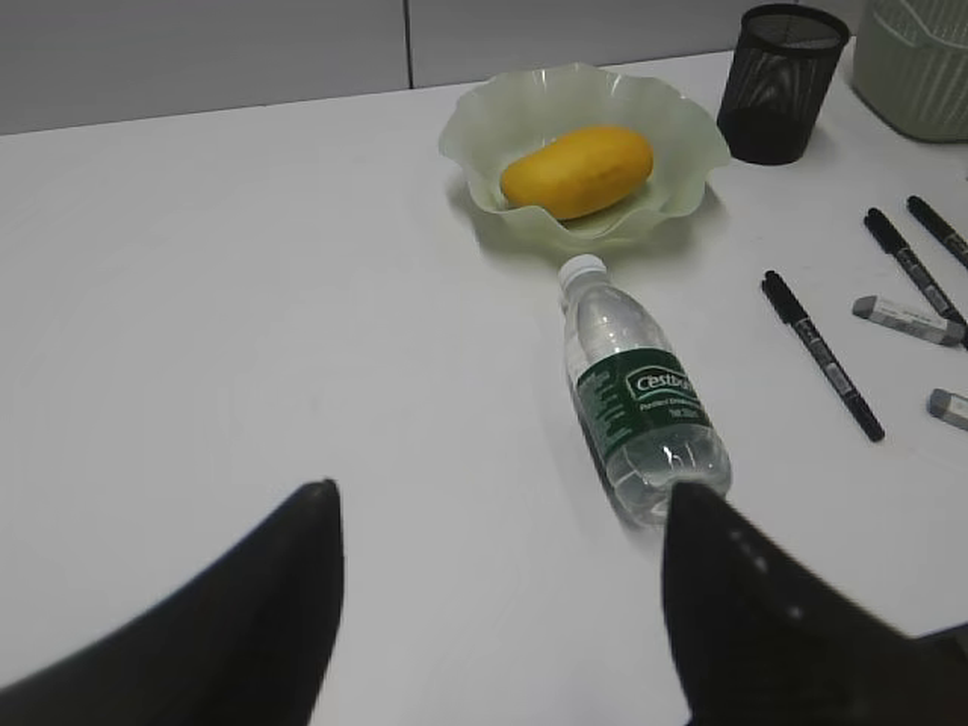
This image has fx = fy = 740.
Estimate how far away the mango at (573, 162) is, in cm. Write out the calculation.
Actual size: about 6.1 cm
Opposite edges: (559, 138), (599, 209)
Apparent size = sqrt((599 - 559)^2 + (209 - 138)^2) = 81 px
Depth = focal length * actual size / apparent size = 740 * 6.1 / 81 = 55.7 cm
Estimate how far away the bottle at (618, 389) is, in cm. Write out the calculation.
Actual size: about 5.8 cm
Opposite edges: (580, 407), (677, 362)
Apparent size = sqrt((677 - 580)^2 + (407 - 362)^2) = 107 px
Depth = focal length * actual size / apparent size = 740 * 5.8 / 107 = 40.1 cm
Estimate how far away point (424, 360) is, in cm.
46.8
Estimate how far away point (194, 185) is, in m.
0.594
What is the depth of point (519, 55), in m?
0.714
